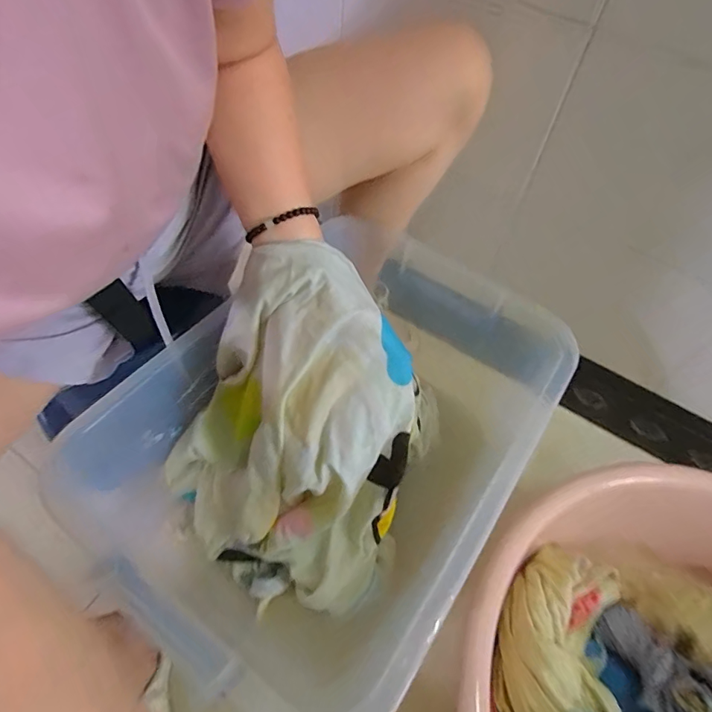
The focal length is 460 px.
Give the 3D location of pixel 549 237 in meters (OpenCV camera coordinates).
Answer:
(0.298, -0.183, 0.701)

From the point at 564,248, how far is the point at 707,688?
0.554 metres

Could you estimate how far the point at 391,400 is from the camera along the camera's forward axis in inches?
15.89

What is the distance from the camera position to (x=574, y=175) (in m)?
0.624

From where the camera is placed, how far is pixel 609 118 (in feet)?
1.786

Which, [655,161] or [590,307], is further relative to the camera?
[590,307]

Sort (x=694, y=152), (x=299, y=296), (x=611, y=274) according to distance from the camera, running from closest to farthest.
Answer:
(x=299, y=296) → (x=694, y=152) → (x=611, y=274)

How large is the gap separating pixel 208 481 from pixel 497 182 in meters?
0.529

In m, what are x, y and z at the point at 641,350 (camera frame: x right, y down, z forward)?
(0.416, -0.008, 0.664)

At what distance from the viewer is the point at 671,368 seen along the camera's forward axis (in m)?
0.638

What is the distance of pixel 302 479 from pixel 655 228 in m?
0.529

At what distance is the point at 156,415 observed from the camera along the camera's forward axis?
48.2 centimetres

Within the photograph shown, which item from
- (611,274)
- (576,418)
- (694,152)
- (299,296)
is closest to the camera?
(299,296)

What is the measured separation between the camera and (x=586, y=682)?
1.661 feet

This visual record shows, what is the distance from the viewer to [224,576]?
539 mm

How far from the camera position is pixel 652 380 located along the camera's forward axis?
2.186 feet

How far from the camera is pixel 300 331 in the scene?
1.207 feet

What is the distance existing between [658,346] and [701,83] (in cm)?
33.8

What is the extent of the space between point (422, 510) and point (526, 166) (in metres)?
0.473

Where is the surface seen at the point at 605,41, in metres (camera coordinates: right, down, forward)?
(0.272, -0.342, 0.495)

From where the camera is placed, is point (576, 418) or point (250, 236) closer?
point (250, 236)

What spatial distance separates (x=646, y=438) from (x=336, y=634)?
582 millimetres

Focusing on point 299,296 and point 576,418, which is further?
point 576,418
